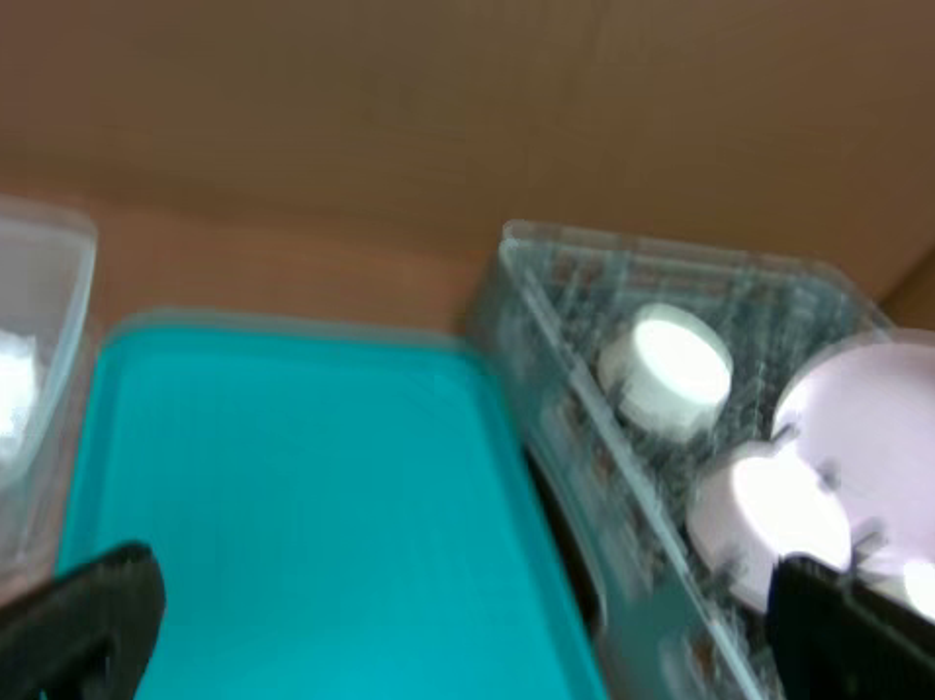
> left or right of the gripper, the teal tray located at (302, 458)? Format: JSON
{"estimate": "left"}
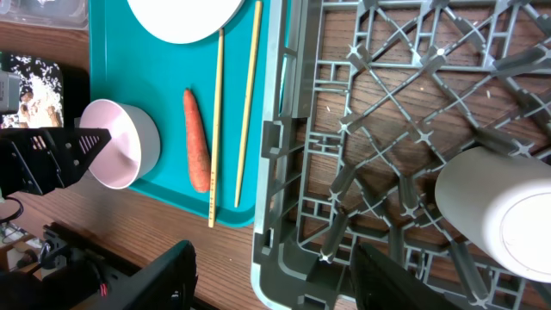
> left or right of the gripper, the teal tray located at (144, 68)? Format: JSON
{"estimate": "left"}
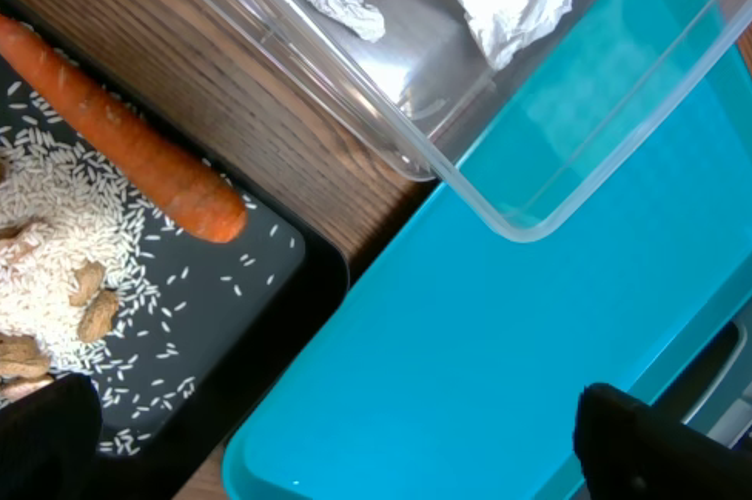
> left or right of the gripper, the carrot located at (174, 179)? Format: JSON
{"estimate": "left"}
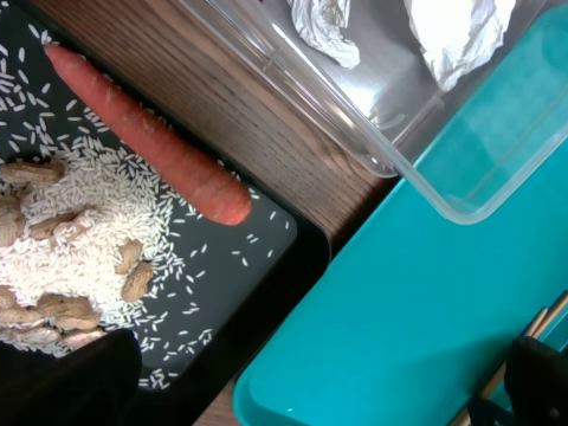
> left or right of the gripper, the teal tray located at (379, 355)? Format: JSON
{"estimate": "right"}
